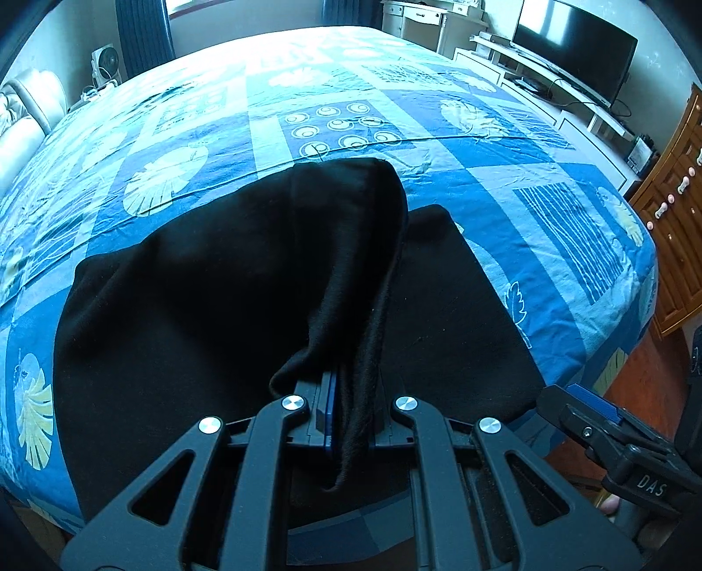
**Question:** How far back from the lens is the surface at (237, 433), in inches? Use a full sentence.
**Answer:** In camera coordinates, the surface at (237, 433) has a depth of 2.7 inches.

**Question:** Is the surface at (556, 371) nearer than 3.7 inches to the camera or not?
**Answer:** No.

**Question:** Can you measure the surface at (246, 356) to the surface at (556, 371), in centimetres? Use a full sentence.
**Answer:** A straight line from the surface at (246, 356) to the surface at (556, 371) would be 21.8 centimetres long.

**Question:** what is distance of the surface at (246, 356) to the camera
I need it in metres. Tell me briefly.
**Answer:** The depth of the surface at (246, 356) is 0.140 metres.

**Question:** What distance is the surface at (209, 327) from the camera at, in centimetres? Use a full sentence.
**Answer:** Looking through the camera, the surface at (209, 327) is about 14.1 centimetres away.

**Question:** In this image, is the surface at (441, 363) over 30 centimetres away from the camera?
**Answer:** No.

